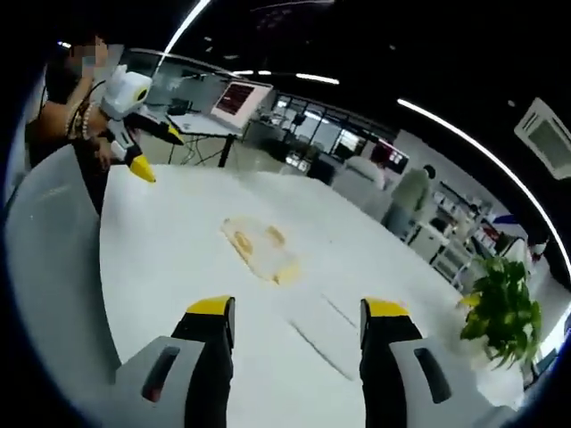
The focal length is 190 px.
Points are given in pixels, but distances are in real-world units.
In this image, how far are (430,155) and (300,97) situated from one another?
4.525 metres

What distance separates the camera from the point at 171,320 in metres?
0.186

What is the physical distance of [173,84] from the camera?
3851 millimetres

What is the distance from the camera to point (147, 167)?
8.24 inches

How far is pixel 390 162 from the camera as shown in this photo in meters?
2.971

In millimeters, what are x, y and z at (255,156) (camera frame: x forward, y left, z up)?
(4374, 908, 1472)

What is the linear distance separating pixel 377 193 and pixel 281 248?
47.44 inches

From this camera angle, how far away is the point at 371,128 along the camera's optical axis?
5091mm

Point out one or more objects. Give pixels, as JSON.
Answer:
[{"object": "thin clear sheet", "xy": [317, 330]}]

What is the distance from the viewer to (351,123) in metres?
5.164

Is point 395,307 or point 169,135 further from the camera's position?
point 169,135

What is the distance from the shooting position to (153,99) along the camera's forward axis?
3724mm

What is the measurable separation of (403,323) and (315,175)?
5.137 meters

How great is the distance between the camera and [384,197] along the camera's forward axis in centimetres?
136.0

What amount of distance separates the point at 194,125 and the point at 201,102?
5747 mm

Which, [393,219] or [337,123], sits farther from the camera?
[337,123]

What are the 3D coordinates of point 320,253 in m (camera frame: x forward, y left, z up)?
(0.497, -0.074, -0.098)

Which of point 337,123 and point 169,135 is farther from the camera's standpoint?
point 337,123
